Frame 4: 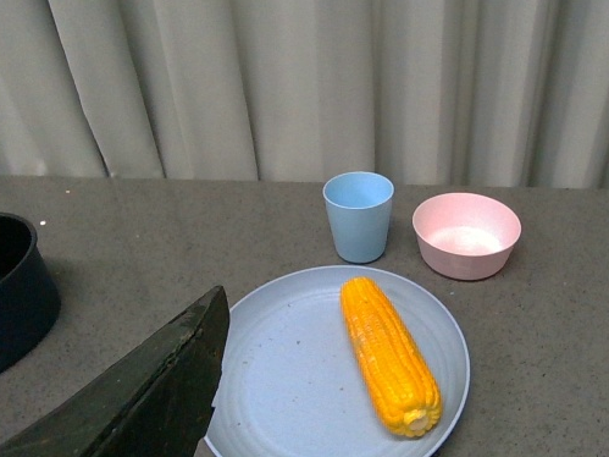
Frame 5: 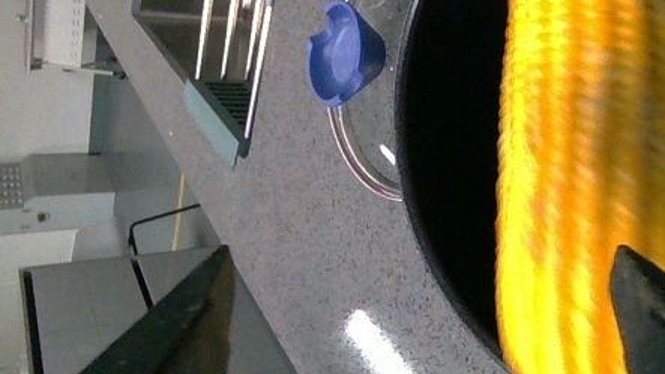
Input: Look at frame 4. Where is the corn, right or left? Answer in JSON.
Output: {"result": "right"}
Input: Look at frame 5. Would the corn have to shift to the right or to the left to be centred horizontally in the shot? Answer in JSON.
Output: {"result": "left"}
